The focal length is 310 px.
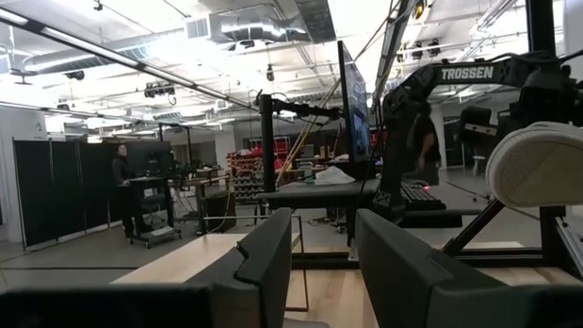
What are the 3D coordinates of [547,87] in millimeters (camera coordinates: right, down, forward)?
(335, -100, 390)

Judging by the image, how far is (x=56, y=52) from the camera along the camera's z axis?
3.76m

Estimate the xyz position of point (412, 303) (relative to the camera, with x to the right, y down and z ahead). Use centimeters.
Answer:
(2.6, 3.0, 6.4)

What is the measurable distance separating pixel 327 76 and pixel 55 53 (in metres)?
3.63

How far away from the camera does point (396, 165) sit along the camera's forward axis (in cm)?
64.9

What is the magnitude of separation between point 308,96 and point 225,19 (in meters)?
1.90

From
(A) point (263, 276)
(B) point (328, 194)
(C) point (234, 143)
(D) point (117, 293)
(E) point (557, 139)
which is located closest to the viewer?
(D) point (117, 293)

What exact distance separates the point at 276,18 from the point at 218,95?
1.91 meters

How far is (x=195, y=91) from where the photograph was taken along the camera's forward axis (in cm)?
505.4

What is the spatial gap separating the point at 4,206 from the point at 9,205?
0.232ft

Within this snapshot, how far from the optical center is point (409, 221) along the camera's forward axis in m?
0.92

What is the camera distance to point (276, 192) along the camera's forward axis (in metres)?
1.12

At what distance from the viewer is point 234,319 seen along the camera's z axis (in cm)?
4.2

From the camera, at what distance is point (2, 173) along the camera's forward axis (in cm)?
383.7

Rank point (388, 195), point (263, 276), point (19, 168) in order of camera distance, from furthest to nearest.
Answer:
point (19, 168)
point (388, 195)
point (263, 276)

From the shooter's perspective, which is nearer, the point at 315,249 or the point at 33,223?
the point at 315,249

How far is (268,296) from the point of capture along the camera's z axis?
2.54 inches

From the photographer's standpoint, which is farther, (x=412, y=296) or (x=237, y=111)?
(x=237, y=111)

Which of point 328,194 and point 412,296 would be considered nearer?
point 412,296

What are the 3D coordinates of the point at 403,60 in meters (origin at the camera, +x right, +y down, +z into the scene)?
(1.663, -1.528, 4.499)

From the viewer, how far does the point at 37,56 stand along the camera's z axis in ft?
12.45

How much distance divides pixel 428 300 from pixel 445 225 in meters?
0.95

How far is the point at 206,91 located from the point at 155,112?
96.7cm
